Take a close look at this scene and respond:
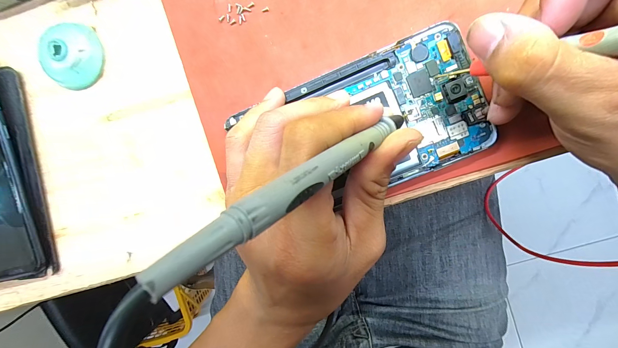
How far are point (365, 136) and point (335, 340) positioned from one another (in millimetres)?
296

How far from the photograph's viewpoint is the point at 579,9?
0.098 meters

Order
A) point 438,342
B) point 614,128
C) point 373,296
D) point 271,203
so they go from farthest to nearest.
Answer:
point 373,296, point 438,342, point 614,128, point 271,203

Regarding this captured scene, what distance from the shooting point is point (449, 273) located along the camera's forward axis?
327 mm

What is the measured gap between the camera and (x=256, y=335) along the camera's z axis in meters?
0.158

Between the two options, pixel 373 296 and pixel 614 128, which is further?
pixel 373 296

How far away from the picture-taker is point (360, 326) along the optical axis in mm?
321

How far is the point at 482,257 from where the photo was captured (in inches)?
12.74

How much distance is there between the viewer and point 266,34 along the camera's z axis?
0.542ft

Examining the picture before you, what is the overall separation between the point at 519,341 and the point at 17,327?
1.401 m

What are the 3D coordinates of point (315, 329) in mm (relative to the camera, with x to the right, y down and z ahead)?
(8, 198, 339)

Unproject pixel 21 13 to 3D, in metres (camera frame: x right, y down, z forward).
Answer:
(-0.196, -0.110, 0.181)

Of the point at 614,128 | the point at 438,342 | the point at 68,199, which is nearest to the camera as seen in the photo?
the point at 614,128

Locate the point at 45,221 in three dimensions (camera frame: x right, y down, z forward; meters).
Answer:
(-0.189, 0.034, 0.191)

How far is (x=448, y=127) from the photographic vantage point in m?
0.155

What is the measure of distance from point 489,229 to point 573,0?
0.958 feet

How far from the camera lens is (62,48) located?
170 millimetres

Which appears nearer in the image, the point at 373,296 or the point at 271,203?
the point at 271,203

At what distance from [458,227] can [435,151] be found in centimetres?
21.3

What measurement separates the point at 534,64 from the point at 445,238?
10.76 inches

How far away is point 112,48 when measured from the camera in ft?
0.600

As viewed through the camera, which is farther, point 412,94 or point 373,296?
point 373,296

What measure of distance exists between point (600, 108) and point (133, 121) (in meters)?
0.248
